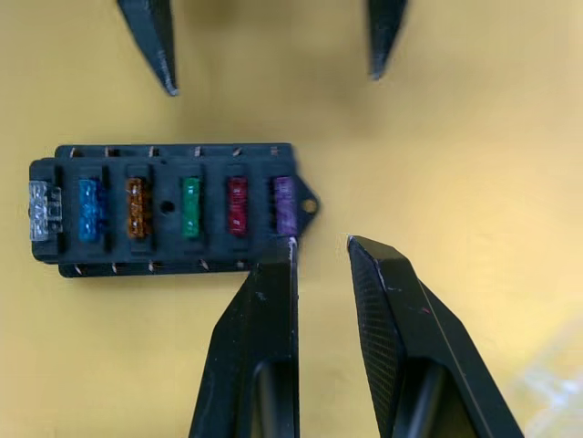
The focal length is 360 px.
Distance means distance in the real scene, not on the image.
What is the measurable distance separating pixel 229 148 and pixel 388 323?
0.326 ft

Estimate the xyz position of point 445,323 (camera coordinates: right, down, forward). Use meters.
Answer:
(0.028, 0.020, 0.065)

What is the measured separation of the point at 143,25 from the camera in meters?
0.103

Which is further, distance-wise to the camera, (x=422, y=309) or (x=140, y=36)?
(x=140, y=36)

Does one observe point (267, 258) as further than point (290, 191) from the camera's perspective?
No

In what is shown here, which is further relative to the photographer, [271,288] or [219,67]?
[219,67]

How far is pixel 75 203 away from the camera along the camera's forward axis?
0.399 feet

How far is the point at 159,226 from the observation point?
12.6 cm

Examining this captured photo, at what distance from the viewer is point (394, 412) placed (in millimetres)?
64

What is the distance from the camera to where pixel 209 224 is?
0.129m

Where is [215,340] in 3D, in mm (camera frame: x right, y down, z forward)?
(-14, 23, 64)

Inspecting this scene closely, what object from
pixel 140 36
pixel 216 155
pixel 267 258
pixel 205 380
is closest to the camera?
pixel 205 380

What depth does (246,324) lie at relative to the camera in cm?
6.5

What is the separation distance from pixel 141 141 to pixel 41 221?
2.02 inches

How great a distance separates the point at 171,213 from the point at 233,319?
0.069 meters

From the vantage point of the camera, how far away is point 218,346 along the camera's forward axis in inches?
2.50

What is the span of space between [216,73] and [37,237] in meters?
0.090

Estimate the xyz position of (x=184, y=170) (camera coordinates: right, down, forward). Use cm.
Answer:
(-3.8, -1.6, 12.7)

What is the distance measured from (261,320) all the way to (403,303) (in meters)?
0.026

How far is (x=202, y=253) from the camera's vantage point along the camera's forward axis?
12.8 cm

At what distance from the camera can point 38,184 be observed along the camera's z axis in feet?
0.378

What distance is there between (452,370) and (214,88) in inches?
5.30

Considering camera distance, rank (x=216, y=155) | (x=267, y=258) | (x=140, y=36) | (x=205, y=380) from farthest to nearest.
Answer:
(x=216, y=155) > (x=140, y=36) > (x=267, y=258) > (x=205, y=380)
